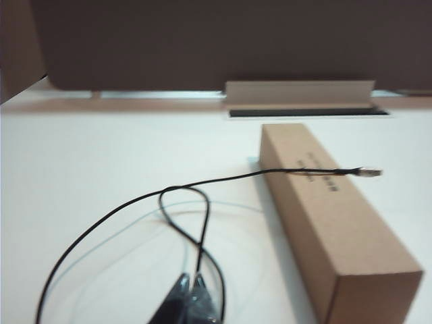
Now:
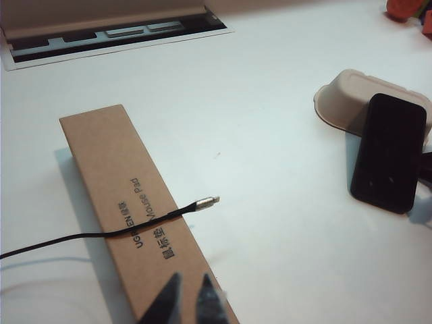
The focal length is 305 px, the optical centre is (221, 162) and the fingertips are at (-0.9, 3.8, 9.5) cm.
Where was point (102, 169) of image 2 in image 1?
[287, 145]
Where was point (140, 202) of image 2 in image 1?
[314, 162]
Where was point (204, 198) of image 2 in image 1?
[368, 168]
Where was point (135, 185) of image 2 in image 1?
[310, 155]
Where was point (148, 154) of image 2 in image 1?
[321, 144]
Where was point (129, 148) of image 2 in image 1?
[307, 140]
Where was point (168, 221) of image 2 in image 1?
[335, 175]
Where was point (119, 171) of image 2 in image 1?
[299, 147]
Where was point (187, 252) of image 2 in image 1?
[349, 191]
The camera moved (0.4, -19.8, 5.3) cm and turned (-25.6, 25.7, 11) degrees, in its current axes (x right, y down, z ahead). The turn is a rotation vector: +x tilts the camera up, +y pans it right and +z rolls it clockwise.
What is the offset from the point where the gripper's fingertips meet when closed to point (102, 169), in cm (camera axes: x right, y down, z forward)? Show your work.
Same point in image 1: (287, 145)
Lens distortion: small
Corrected for the turn = (287, 145) rotated by (25.6, -25.7, -11) degrees = (125, -9)
Shift in y = -9 - 169 = -178 px
Pixels from centre = -9 - 162 = -171 px
Depth = (focal length * move down - pixels from centre * move ahead) / shift = (305 * (-19.8) - (-171) * 5.3) / (-178) = (-6039 - (-906.3)) / (-178) = -5132.7 / (-178) = 28.8 cm
Right of the camera = (x - centre x) * depth / focal length = (102 - 221) * 28.8 / 305 = -11.2 cm
Down from the camera = (y - centre y) * depth / focal length = (169 - 162) * 28.8 / 305 = 0.7 cm
From the fingertips = (right, down, depth) - fingertips = (-11.2, 0.7, 28.8) - (-0.9, 3.8, 9.5) = (-10.3, -3.1, 19.3) cm
Between the fingers? no
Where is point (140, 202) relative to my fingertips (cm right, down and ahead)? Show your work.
Same point in image 1: (314, 162)
Lens distortion: small
Corrected for the turn = (314, 162) rotated by (25.6, -25.7, -11) degrees = (159, 11)
Shift in y = 11 - 202 = -191 px
Pixels from centre = 11 - 162 = -151 px
Depth = (focal length * move down - pixels from centre * move ahead) / shift = (305 * (-19.8) - (-151) * 5.3) / (-191) = (-6039 - (-800.3)) / (-191) = -5238.7 / (-191) = 27.4 cm
Right of the camera = (x - centre x) * depth / focal length = (140 - 221) * 27.4 / 305 = -7.3 cm
Down from the camera = (y - centre y) * depth / focal length = (202 - 162) * 27.4 / 305 = 3.6 cm
From the fingertips = (right, down, depth) - fingertips = (-7.3, 3.6, 27.4) - (-0.9, 3.8, 9.5) = (-6.4, -0.2, 17.9) cm
Between the fingers? no
